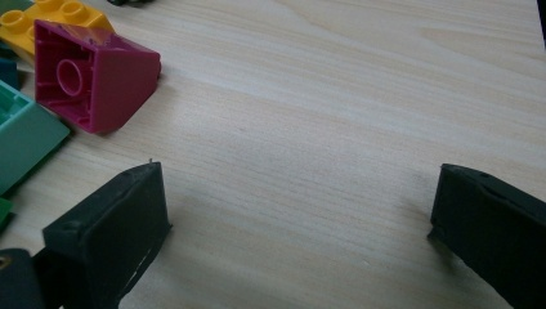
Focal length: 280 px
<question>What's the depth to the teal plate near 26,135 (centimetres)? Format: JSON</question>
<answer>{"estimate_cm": 9.6}</answer>
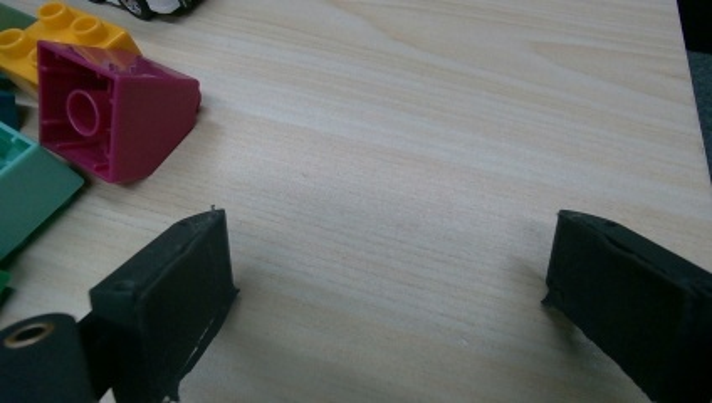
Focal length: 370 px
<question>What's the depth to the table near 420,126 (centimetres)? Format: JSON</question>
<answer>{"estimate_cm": 12.6}</answer>
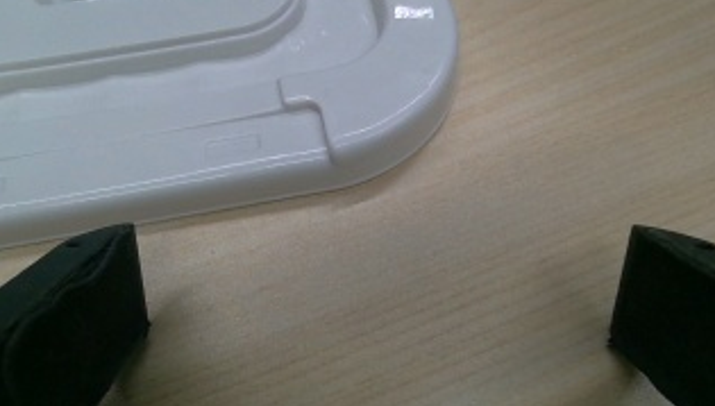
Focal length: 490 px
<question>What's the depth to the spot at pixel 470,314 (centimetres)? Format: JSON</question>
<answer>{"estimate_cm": 10.1}</answer>
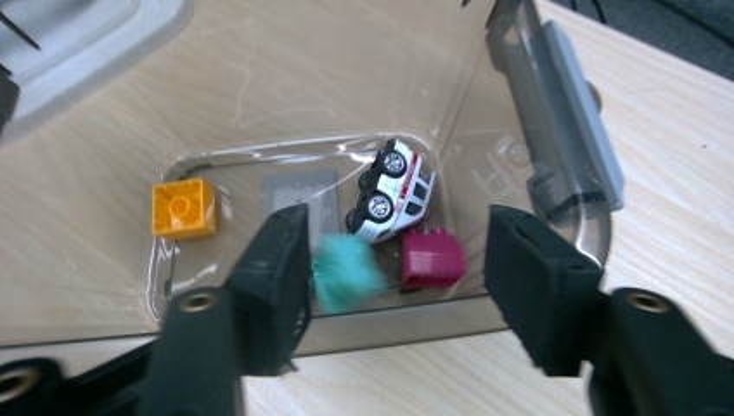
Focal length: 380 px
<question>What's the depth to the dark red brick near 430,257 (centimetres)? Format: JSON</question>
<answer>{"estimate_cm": 20.3}</answer>
